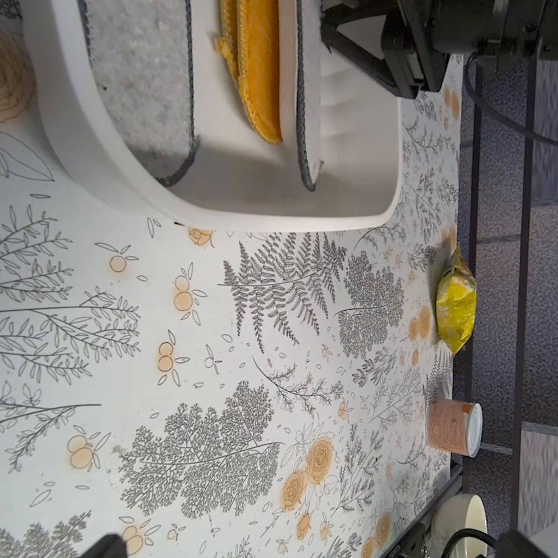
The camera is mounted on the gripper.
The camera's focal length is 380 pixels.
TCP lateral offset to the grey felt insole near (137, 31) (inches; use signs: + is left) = 3.4
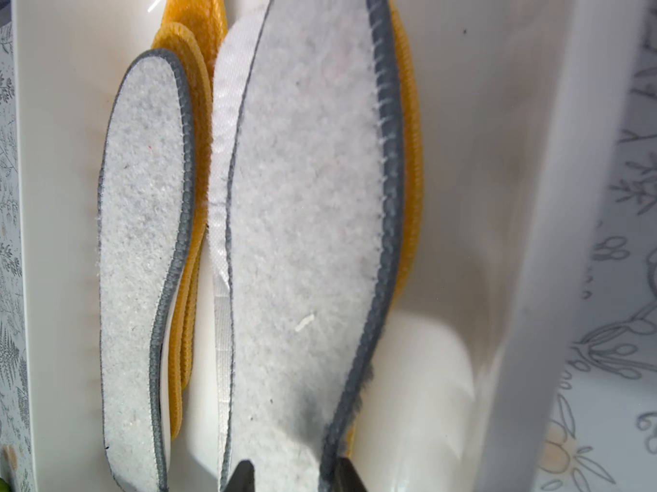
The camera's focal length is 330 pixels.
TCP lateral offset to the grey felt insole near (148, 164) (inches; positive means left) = 3.0
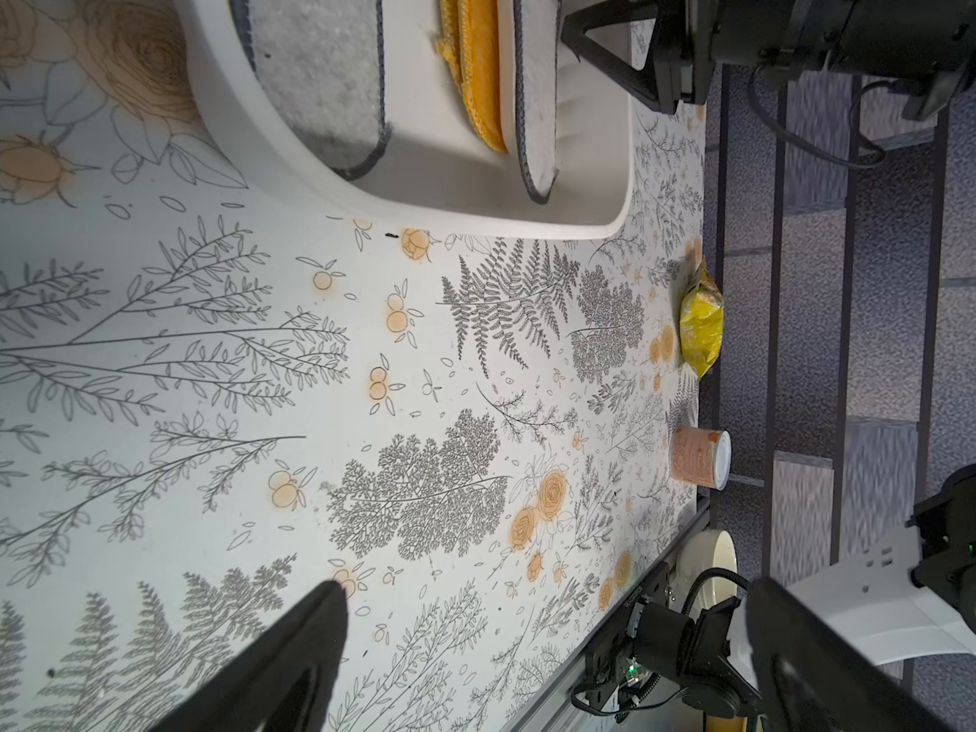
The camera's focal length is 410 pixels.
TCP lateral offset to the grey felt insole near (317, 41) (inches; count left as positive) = 3.8
